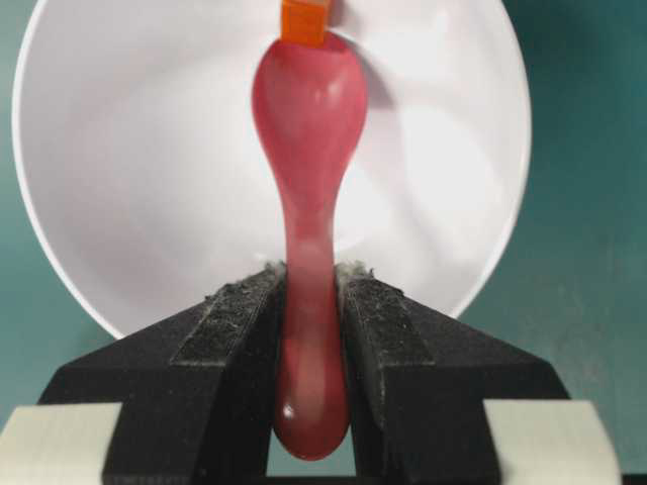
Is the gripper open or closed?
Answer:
Closed on the spoon handle
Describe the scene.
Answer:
Black gripper fingers are around the handle of a red spoon. The spoon reaches over a white bowl, and an orange block-like object is partly visible at the top. The background is a teal surface.
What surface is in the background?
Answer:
It is a plain teal surface.
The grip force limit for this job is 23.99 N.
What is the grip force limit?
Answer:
23.99 N
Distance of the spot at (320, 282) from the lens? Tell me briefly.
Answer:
The spot at (320, 282) has a depth from the camera of 0.158 metres.
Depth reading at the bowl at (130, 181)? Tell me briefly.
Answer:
The bowl at (130, 181) has a depth from the camera of 0.233 metres.
